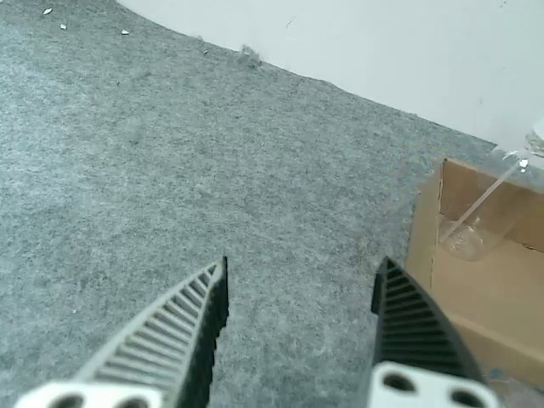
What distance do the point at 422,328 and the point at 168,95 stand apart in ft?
1.064

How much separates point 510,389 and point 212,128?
283 millimetres

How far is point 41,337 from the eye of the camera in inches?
7.86

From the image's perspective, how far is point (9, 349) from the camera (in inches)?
7.61

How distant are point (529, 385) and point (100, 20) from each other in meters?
0.503

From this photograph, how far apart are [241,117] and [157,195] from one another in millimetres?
121

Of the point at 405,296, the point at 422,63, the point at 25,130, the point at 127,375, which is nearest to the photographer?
the point at 127,375

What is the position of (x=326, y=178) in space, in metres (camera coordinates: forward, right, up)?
(0.320, 0.046, 0.023)

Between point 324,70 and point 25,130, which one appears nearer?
point 25,130

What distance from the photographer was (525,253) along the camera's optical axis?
0.311 metres

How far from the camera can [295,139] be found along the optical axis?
347mm

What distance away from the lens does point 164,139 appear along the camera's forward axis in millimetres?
315

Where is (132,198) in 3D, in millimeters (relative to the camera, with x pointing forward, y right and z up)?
(270, -98, 6)

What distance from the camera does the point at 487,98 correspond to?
42.5 cm

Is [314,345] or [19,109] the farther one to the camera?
[19,109]

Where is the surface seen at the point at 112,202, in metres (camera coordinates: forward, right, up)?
(0.264, -0.109, 0.003)

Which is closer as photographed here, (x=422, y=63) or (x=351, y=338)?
(x=351, y=338)

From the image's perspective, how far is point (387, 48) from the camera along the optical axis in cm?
43.4

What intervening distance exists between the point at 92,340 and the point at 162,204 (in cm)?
10.0

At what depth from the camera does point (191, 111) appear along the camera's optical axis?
0.346m

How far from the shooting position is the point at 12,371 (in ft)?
0.614

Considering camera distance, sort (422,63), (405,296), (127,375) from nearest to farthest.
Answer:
(127,375) < (405,296) < (422,63)

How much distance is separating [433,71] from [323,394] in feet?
1.214
